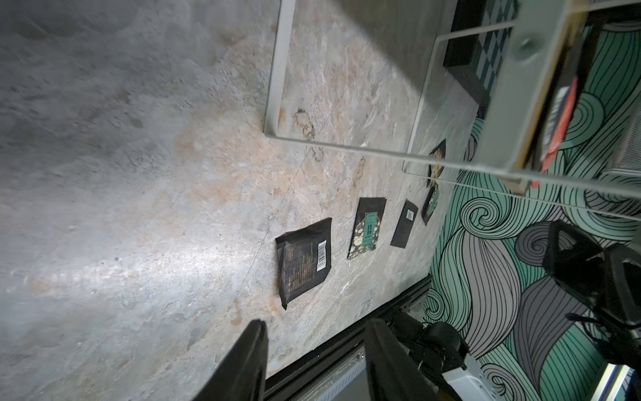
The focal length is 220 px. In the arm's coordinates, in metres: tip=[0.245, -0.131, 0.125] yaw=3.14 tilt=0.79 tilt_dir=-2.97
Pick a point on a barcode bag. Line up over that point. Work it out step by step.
Barcode bag: pixel (303, 247)
Spot straight below the gripper: (208, 235)
Gap right in the picture ≈ 0.091 m
Gap up in the picture ≈ -0.044 m
Picture right, in the arm's axes = (cos(yaw), sin(yaw)) = (cos(3.14), sin(3.14)) = (-1.000, 0.002)
Picture up, in the arm's axes = (-sin(yaw), cos(yaw)) = (-0.002, -1.000)
Move = gap right × picture right + gap up × picture up = 0.091 × (-1.000, 0.002) + (-0.044) × (-0.002, -1.000) = (-0.091, 0.044) m
Goal = tip + move = (0.245, -0.131) + (-0.091, 0.044) = (0.154, -0.087) m
Distance to move = √((-0.091)² + 0.044²) = 0.101 m
Already lined up (within 0.02 m)? 0.101 ≥ 0.02, so no
